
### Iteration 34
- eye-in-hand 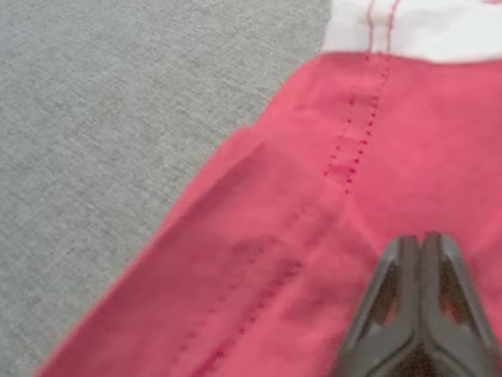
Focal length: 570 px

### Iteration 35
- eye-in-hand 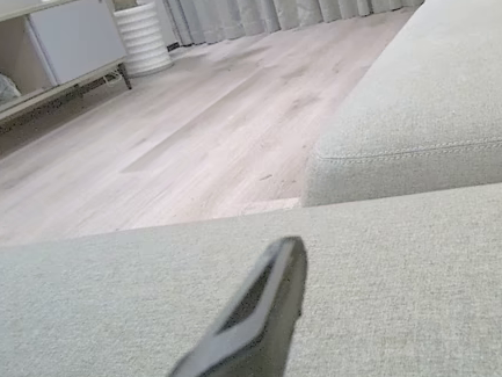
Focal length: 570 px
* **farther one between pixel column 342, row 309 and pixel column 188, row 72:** pixel column 188, row 72
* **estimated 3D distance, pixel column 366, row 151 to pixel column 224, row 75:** 2.41 meters
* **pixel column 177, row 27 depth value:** 4.14 meters
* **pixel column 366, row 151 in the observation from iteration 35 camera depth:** 0.62 meters
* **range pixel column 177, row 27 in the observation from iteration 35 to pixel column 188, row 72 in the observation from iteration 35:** 1.00 meters
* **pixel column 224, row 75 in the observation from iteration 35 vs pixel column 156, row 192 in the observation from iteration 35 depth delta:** 1.27 meters
